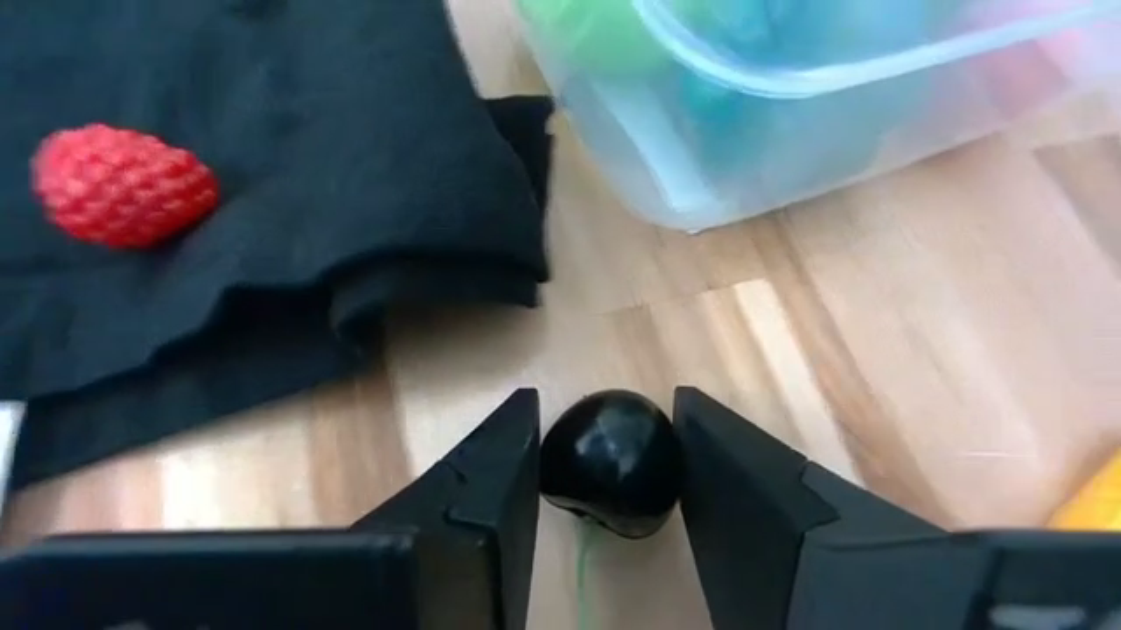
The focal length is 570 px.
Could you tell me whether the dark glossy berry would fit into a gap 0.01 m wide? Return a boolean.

false

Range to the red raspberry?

about 0.104 m

